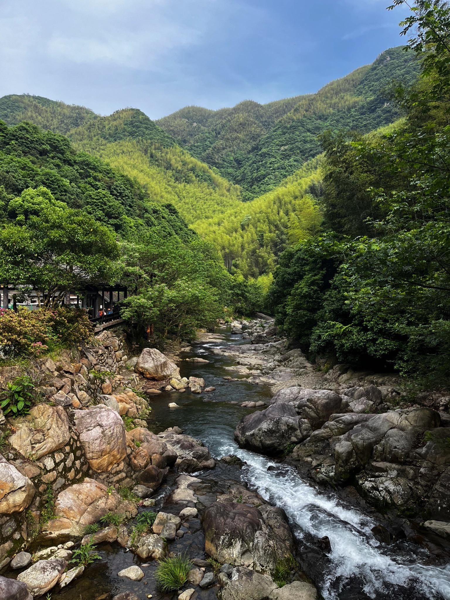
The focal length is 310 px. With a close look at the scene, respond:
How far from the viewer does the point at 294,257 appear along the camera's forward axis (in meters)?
29.7

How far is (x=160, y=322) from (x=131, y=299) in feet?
19.4

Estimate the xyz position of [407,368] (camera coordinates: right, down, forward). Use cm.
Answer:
(673, 254, 1140)

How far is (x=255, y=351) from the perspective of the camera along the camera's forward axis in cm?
3172

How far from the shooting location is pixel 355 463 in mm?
9750

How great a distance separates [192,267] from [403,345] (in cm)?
2032

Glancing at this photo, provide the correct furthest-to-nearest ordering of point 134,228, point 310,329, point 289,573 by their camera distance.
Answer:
point 134,228 > point 310,329 > point 289,573

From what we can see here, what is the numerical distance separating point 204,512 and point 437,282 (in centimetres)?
827

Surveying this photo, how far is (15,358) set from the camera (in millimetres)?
9797

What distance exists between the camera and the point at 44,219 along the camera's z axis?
1529 cm

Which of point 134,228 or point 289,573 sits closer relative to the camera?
point 289,573

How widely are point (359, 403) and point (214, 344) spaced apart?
2250 centimetres

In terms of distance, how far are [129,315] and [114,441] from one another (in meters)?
14.5

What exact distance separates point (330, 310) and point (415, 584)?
14.9 metres

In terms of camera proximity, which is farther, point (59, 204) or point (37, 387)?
point (59, 204)

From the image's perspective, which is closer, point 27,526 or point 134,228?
point 27,526

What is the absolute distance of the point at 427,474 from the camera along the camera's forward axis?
28.5 feet

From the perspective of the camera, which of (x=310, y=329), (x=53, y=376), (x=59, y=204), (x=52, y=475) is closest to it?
(x=52, y=475)

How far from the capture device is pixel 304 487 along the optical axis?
10.0m

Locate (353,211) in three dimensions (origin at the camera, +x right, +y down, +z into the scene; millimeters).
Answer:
(8715, -6018, 20906)

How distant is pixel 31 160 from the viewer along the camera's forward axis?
50.1 m

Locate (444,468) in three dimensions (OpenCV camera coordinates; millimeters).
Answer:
(6085, 4686, 8570)

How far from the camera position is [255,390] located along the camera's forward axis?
1958 centimetres
